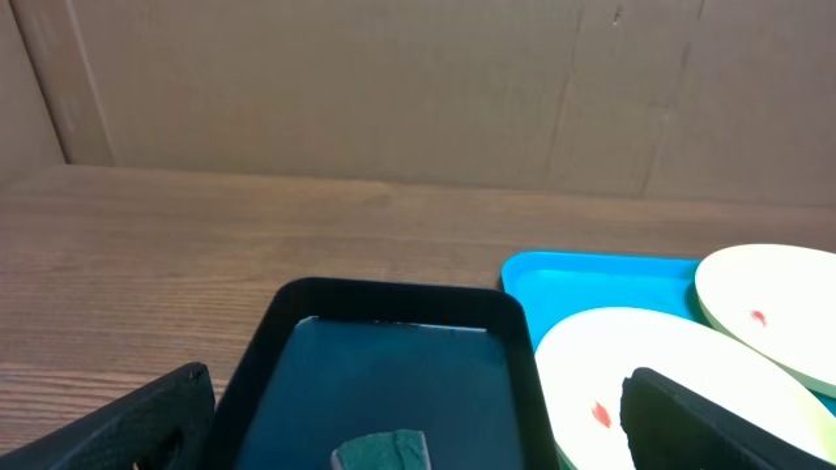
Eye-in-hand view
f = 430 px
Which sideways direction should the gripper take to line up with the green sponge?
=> left
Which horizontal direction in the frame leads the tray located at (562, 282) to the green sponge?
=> left
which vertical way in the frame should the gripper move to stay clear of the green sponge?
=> up
